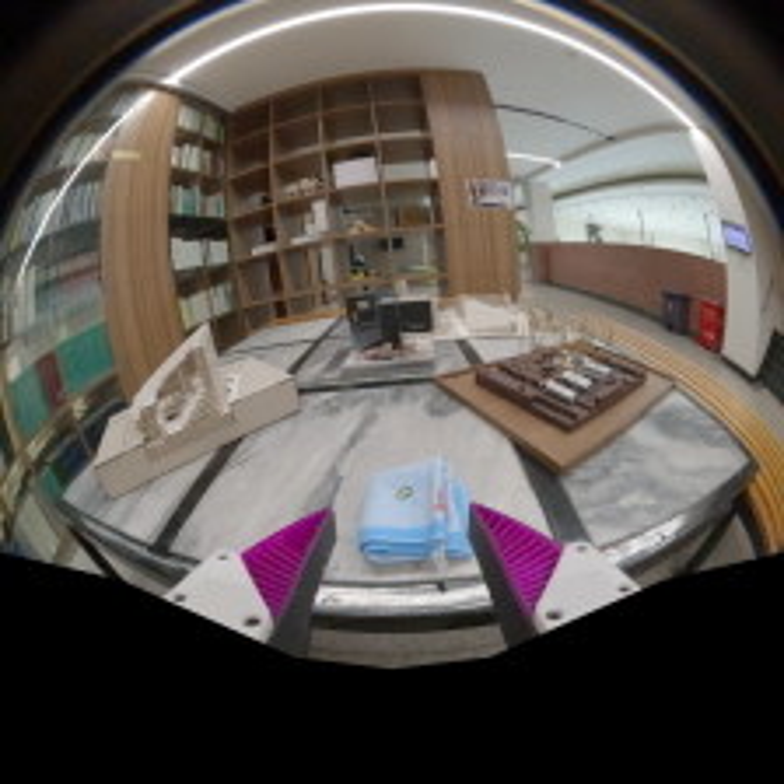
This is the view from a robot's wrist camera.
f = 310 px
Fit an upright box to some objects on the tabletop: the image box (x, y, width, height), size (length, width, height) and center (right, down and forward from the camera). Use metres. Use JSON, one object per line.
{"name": "blue folded cloth", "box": [357, 458, 115, 106], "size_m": [0.126, 0.120, 0.057], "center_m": [0.032, 0.148, 0.358]}

